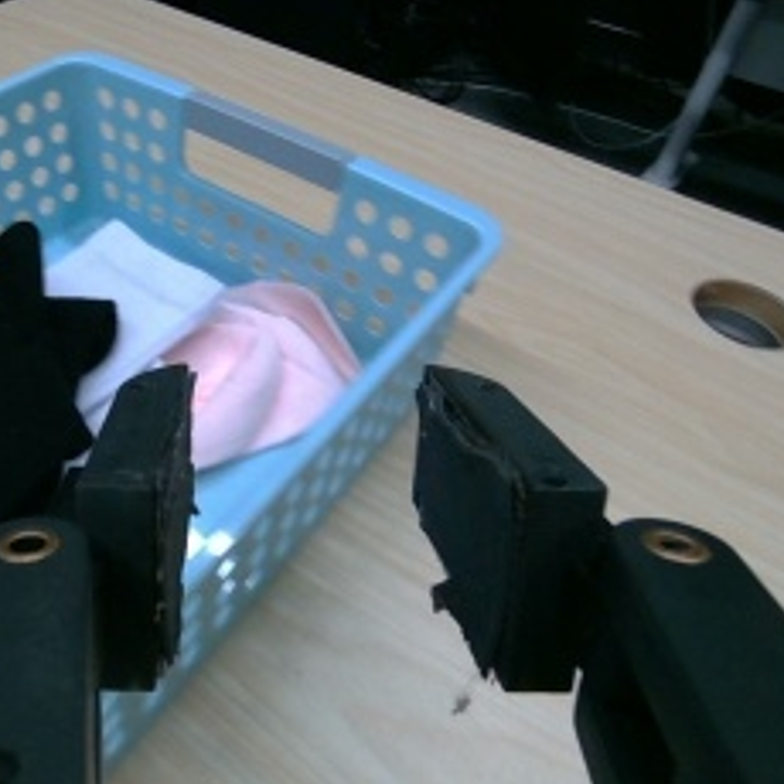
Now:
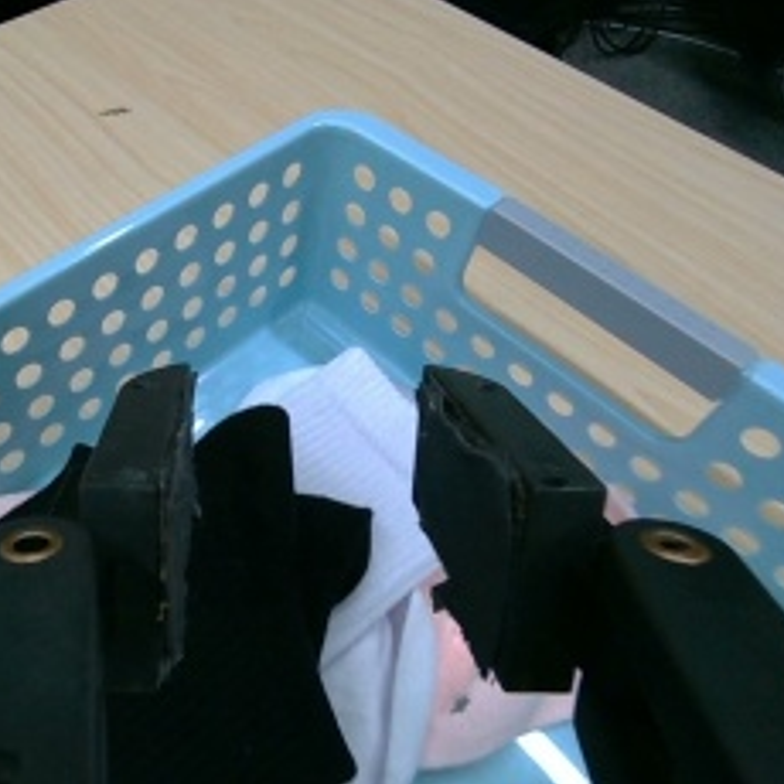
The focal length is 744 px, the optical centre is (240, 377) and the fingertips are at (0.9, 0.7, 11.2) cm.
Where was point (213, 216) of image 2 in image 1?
out of view
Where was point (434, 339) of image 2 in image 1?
[179, 213]
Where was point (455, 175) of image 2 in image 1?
[162, 81]
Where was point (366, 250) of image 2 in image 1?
[121, 157]
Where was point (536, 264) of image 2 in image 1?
[220, 128]
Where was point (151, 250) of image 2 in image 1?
out of view
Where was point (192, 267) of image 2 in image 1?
out of view
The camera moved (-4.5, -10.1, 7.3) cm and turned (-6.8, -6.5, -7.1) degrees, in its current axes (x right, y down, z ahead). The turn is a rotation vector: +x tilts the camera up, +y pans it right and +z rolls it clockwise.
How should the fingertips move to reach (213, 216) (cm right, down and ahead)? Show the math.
Match in image 1: out of view, so can't triangulate
Estimated depth ≈ 22.7 cm
Right of the camera = (x - centre x) · depth / focal length = (213 - 240) · 22.7 / 744 = -0.8 cm
Down from the camera = (y - centre y) · depth / focal length = (216 - 377) · 22.7 / 744 = -4.9 cm
Offset = (right, down, depth) - fingertips = (-0.8, -4.9, 22.7) - (0.9, 0.7, 11.2) = (-1.7, -5.6, 11.5) cm
Between the fingers? no
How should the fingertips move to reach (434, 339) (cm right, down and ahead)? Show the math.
Match in image 1: (179, 213)
Lens distortion: small
With the camera's turn undone = (179, 213) rotated by (6.8, 6.5, 7.1) degrees = (290, 117)
Disparity in y = 117 - 339 = -222 px
Pixels from centre = 117 - 377 = -260 px
Depth = (focal length · move down - pixels from centre · move ahead) / disparity = (744 · (-10.1) - (-260) · 7.3) / (-222) = (-7514.4 - (-1898)) / (-222) = -5616.4 / (-222) = 25.3 cm
Right of the camera = (x - centre x) · depth / focal length = (434 - 240) · 25.3 / 744 = 6.6 cm
Down from the camera = (y - centre y) · depth / focal length = (339 - 377) · 25.3 / 744 = -1.3 cm
Offset = (right, down, depth) - fingertips = (6.6, -1.3, 25.3) - (0.9, 0.7, 11.2) = (5.7, -2.0, 14.1) cm
Between the fingers? no
